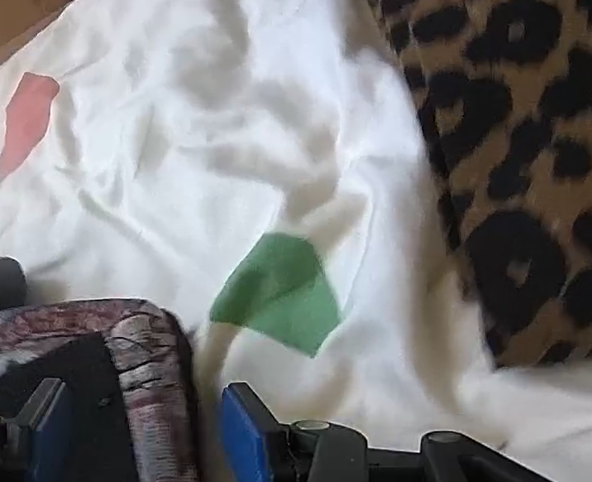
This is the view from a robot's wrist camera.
Estimate, in the real 3D scene, the distance from point column 467, row 355 to the leopard-print cushion at pixel column 585, row 20. Roughly is fine. -> roughly 10 centimeters
Depth of the leopard-print cushion at pixel column 585, row 20 from the viewer? Roughly is fine. -> roughly 15 centimeters
Calculate the distance from point column 467, row 193 to point column 536, row 34. Roughly is fine. -> roughly 5 centimeters
What is the depth value of point column 591, row 297? Roughly is fine. -> roughly 15 centimeters
Compare the depth of point column 123, row 267 and point column 380, row 397. Which is farther? -> point column 123, row 267
Depth comparison between point column 467, row 355 and point column 536, row 34: which is farther? -> point column 467, row 355
